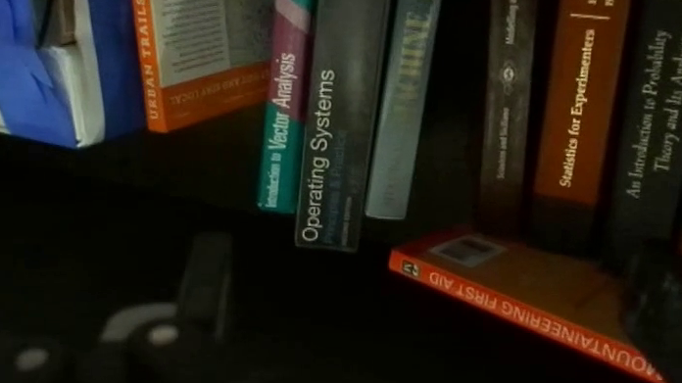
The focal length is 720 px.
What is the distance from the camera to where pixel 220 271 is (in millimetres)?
137

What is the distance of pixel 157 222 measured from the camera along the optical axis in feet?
2.01

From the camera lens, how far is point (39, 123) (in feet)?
1.25

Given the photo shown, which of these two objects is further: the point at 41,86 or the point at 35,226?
the point at 35,226

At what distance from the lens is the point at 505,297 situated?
1.029 feet

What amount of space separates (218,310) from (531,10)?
0.26 m

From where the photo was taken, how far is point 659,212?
0.32 metres

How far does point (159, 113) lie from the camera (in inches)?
14.87

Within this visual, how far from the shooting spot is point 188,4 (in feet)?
1.24

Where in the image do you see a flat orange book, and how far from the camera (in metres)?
[521, 302], 0.310 metres

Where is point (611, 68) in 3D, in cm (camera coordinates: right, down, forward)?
(11.7, -5.4, 32.1)

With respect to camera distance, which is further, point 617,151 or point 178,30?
point 178,30

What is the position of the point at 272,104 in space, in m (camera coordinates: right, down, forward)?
(-0.037, -0.047, 0.388)

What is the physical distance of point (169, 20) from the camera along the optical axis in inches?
14.50

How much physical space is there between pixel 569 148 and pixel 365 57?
0.10 metres

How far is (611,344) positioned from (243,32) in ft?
0.84
